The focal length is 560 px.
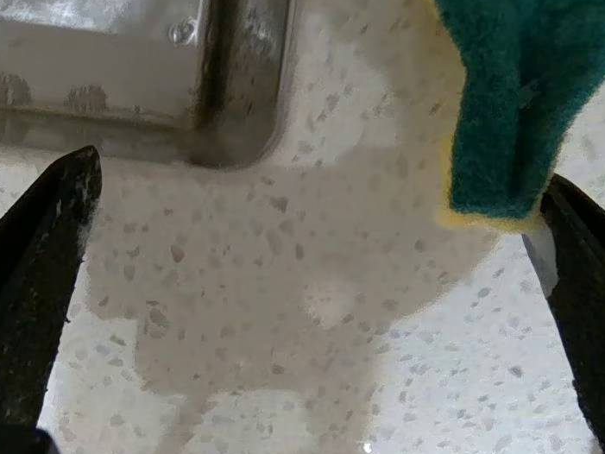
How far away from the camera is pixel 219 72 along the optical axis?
14.0cm

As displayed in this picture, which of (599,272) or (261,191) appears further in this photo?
(261,191)

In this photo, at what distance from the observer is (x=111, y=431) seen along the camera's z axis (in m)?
0.14

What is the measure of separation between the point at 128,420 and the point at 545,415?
116 mm

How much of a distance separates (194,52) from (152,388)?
3.37 inches

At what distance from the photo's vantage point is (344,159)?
14.6 centimetres

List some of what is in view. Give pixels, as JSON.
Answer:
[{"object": "sponge", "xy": [524, 47]}]

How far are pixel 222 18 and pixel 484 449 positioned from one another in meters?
0.14

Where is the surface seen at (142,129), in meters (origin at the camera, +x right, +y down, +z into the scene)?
(-0.040, -0.025, 0.137)

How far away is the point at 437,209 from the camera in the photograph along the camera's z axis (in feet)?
0.50

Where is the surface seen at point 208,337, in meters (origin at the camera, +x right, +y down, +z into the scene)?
(-0.024, 0.028, 0.142)

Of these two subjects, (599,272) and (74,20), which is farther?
(74,20)

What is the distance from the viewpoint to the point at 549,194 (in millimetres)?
113

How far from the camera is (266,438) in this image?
0.15 metres

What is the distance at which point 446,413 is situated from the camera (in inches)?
6.30

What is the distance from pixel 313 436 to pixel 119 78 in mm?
106

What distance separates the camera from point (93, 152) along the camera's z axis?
0.12 meters

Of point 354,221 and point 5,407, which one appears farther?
point 354,221
